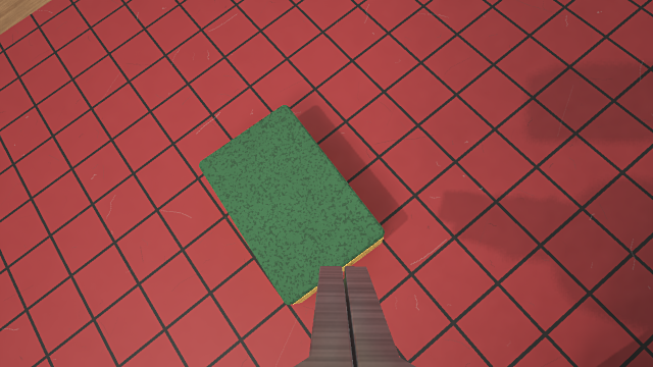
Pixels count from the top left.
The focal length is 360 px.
How far is pixel <180, 16> from me, looking through this camera? In centimetres, please. Answer in a sentence. Answer: Seen from the camera, pixel <180, 16> lies at a depth of 27.5 cm.
So how far away from us is the sponge at pixel <290, 204> in this picture? In centimetres, please. Answer in a sentence. Answer: The sponge at pixel <290, 204> sits 19.0 cm from the camera.
Tell me which of pixel <605, 250> and pixel <6, 61> sits nearer to the lens. Answer in a sentence. Answer: Out of pixel <605, 250> and pixel <6, 61>, closest to the camera is pixel <605, 250>.
Quick one: depth of pixel <142, 134>? In centimetres, please. Answer in a sentence. Answer: Measured from the camera, pixel <142, 134> is 24.9 cm away.
Report the point-to-point distance between pixel <132, 361> and the sponge at pixel <290, 204>. In centimetres, please. Answer in a sentence. Answer: The sponge at pixel <290, 204> lies at a distance from pixel <132, 361> of about 13.0 cm.
Depth reading at pixel <132, 361>? In centimetres, please. Answer in a sentence. Answer: The camera sees pixel <132, 361> at a depth of 20.6 cm.
